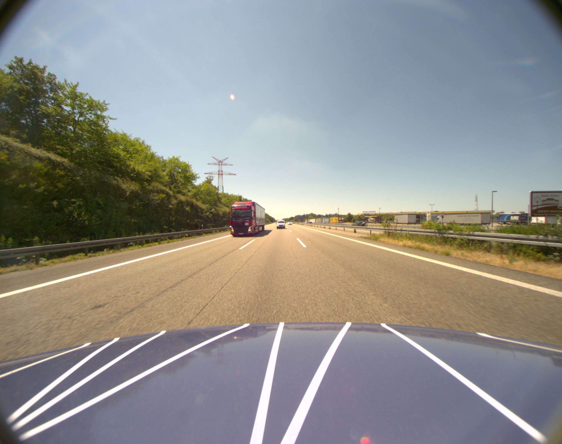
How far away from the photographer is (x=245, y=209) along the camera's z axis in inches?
832

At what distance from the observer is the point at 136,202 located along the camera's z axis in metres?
17.4

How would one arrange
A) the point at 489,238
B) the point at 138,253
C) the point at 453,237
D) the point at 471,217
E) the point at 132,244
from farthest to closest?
the point at 471,217 → the point at 132,244 → the point at 138,253 → the point at 453,237 → the point at 489,238

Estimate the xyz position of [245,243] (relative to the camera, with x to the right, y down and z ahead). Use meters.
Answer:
(-2.76, 1.48, 15.11)

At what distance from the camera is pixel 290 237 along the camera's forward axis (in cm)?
1917

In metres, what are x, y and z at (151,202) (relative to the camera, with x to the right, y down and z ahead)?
(-13.05, -2.14, 19.77)

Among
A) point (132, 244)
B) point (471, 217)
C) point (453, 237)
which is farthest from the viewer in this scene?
point (471, 217)

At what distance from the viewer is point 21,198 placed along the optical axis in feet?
32.4

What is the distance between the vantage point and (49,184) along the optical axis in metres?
11.2

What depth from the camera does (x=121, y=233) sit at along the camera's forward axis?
1507 cm

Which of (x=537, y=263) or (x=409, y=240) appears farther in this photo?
(x=409, y=240)

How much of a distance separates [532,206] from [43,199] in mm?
41608

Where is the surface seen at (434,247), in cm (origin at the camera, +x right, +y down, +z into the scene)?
(736, 111, 955)

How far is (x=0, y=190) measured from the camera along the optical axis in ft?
29.6

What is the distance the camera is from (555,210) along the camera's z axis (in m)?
21.5

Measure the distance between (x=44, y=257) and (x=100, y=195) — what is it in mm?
6075

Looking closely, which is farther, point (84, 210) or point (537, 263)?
point (84, 210)

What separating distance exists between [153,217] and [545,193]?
41.4m

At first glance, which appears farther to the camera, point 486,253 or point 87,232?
point 87,232

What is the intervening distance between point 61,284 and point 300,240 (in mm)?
13240

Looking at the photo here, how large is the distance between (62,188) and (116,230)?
13.5ft

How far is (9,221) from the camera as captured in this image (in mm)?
9252

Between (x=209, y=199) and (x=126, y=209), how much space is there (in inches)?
824
